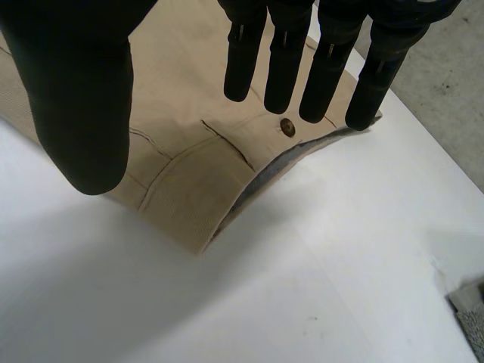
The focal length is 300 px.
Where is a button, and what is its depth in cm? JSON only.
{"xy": [286, 125], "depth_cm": 27.5}
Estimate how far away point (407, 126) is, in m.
0.55
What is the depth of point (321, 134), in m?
0.31
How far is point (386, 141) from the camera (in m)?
0.44
